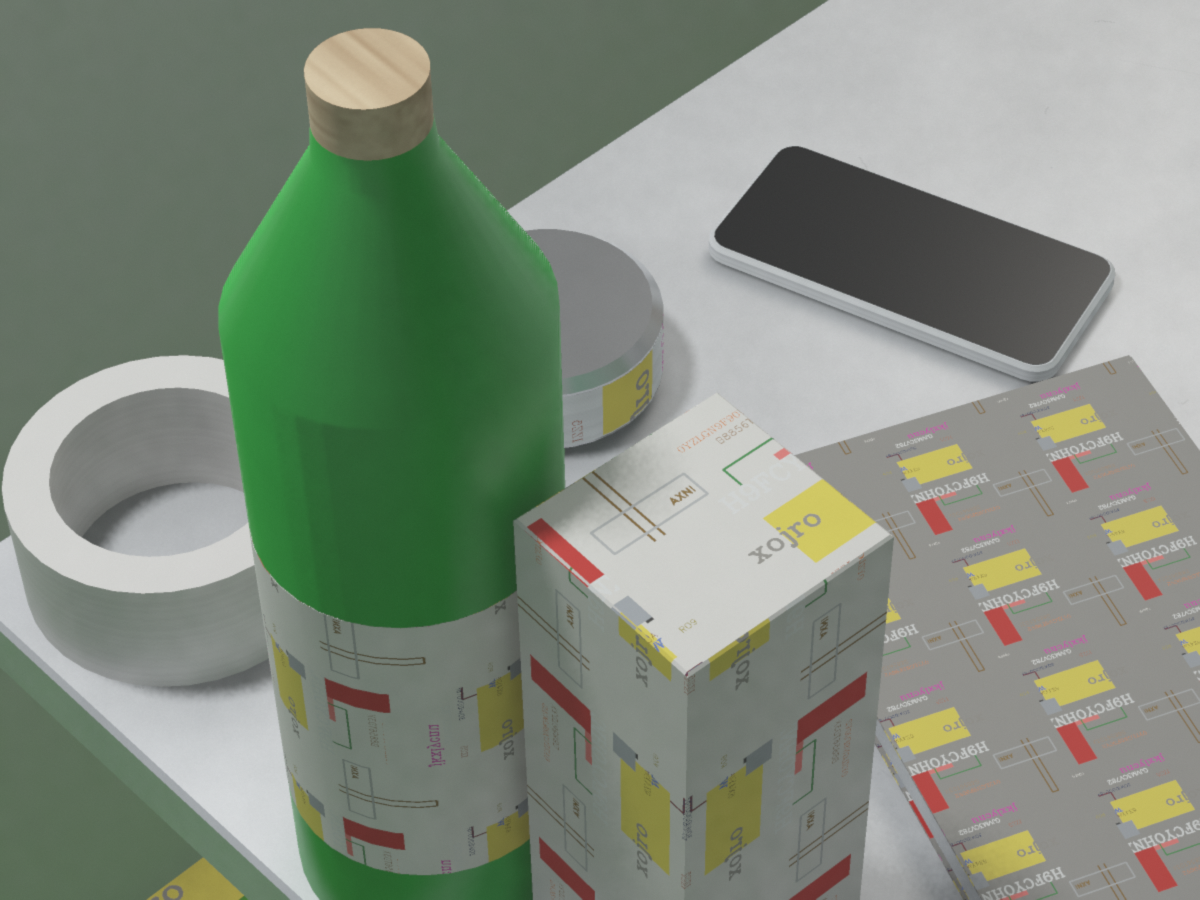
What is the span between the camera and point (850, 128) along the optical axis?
1143 mm

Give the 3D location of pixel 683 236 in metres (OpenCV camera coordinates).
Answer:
(0.032, -0.081, 1.102)

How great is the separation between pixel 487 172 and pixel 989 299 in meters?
0.655

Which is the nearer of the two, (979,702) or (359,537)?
(359,537)

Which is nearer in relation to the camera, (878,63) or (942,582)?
(942,582)

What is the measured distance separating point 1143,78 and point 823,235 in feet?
0.549

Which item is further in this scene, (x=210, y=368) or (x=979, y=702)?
(x=210, y=368)

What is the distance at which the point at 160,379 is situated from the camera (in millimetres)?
986

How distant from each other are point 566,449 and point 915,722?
0.577 feet

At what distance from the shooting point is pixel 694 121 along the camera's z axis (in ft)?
3.763

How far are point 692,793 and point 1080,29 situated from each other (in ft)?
1.750

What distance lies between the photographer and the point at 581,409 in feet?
3.313

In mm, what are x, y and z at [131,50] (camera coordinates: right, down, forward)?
(-228, -195, 1409)

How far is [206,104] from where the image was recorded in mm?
1470

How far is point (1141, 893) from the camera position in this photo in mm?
879

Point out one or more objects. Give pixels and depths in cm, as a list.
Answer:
- bottle (394, 483): 73.0 cm

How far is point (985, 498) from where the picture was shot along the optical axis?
989 millimetres

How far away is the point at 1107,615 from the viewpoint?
37.53 inches
